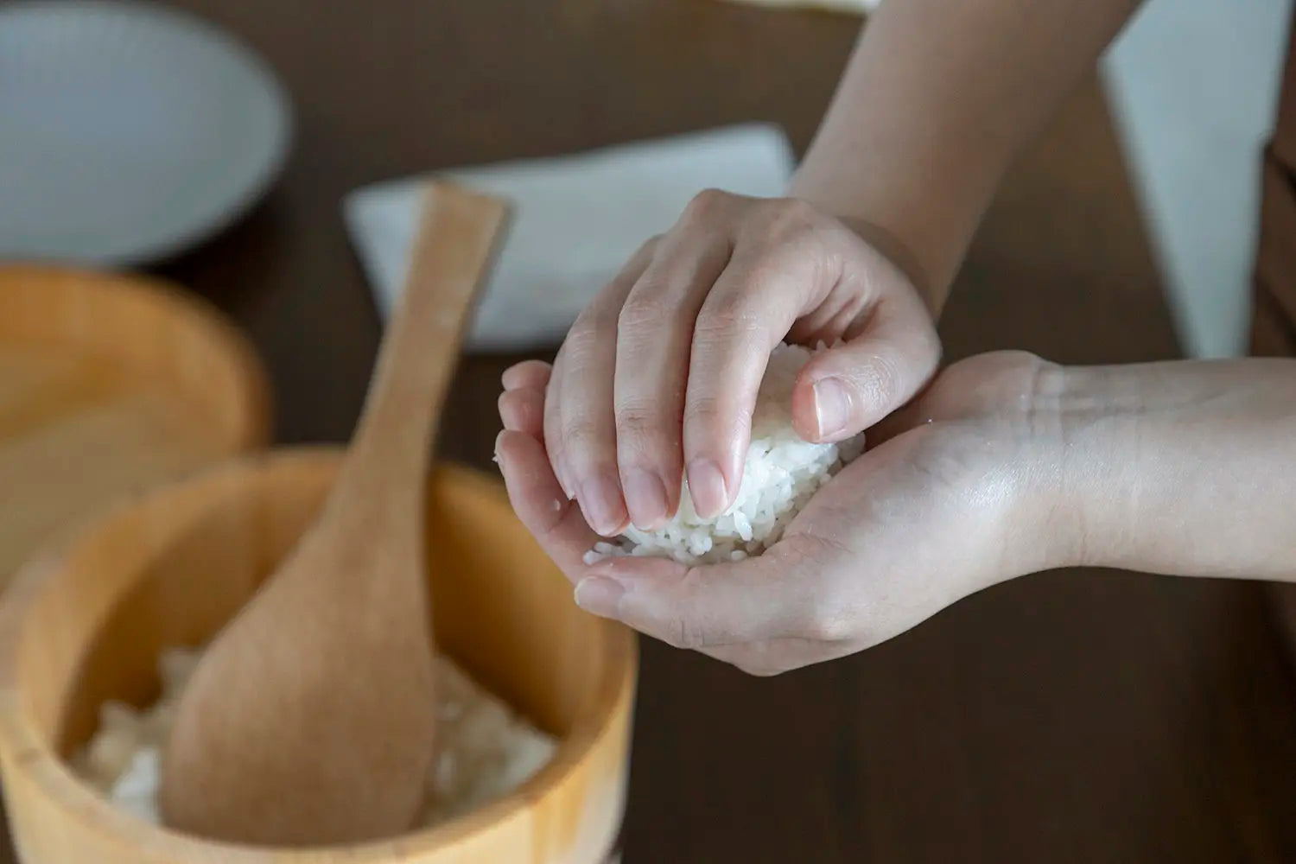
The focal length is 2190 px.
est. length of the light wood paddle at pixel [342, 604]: 0.190 m
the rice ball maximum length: 0.080 m
